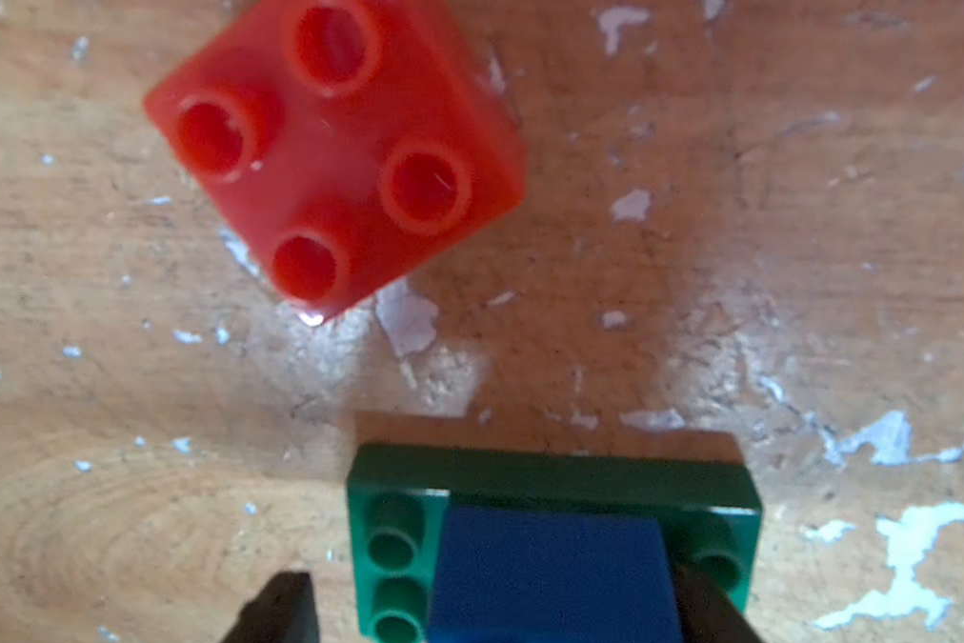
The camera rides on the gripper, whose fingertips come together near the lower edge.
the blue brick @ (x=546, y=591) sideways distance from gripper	Right: 0.3 inches
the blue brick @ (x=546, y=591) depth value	3.3 inches
